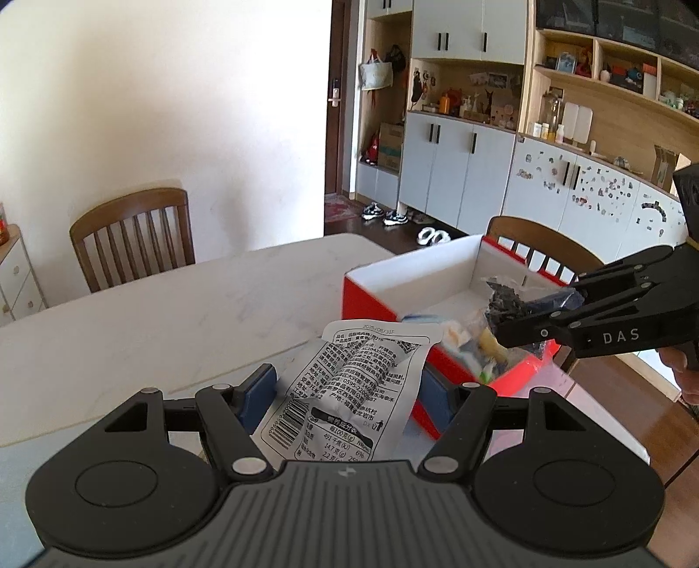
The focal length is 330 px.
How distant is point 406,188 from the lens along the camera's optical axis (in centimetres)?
259.2

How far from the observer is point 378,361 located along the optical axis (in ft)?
0.496

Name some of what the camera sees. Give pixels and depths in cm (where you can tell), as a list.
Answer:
- worktop (175, 314): 46.5 cm
- white printed sachet (350, 393): 13.5 cm
- open box (392, 301)

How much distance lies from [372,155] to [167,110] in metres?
2.197

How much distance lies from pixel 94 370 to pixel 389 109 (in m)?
2.985

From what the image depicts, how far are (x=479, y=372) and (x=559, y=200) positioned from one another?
5.715ft

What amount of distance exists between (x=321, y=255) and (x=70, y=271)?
3.324 feet

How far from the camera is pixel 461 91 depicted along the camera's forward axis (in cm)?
212.4

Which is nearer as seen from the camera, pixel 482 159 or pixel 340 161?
pixel 482 159

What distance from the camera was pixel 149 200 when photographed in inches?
36.91

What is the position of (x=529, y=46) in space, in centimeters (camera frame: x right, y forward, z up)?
(108.7, 129.3, 144.6)

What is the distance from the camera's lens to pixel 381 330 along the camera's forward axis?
0.558ft

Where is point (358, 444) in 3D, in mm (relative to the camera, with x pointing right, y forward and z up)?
(5, 121, -62)

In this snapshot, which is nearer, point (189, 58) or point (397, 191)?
point (189, 58)

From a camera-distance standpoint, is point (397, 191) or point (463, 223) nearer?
point (463, 223)

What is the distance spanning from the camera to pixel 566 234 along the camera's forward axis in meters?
1.559

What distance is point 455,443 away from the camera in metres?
0.067

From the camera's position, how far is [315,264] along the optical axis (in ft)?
2.007
